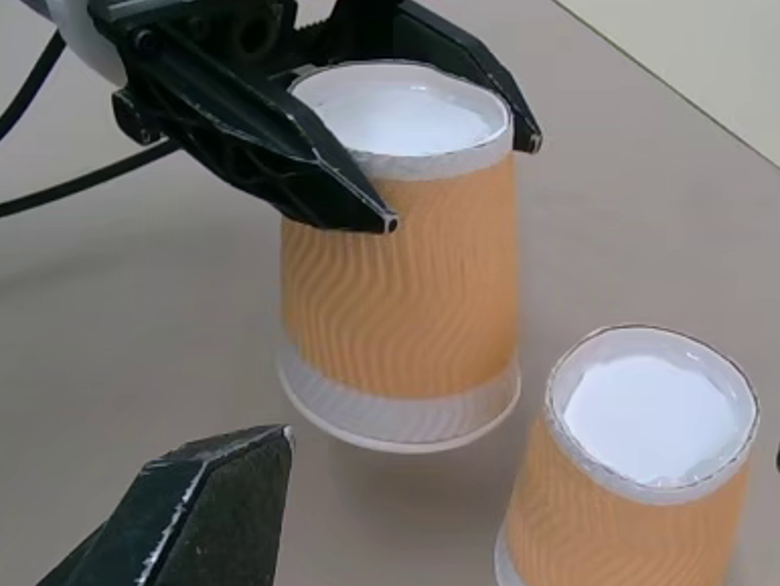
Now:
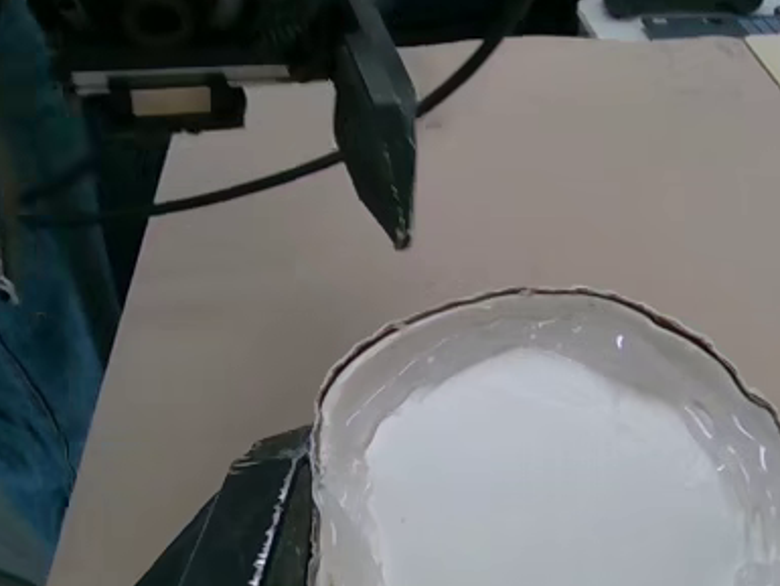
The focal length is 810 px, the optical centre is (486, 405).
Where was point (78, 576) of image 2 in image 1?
out of view
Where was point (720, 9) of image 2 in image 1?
out of view
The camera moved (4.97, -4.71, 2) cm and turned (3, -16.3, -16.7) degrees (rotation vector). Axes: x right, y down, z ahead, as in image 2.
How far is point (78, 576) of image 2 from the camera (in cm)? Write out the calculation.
In image 1: out of view, so can't triangulate
Depth ~ 27.0 cm
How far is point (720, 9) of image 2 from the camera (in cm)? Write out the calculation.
In image 1: out of view, so can't triangulate
Depth ~ 103.2 cm
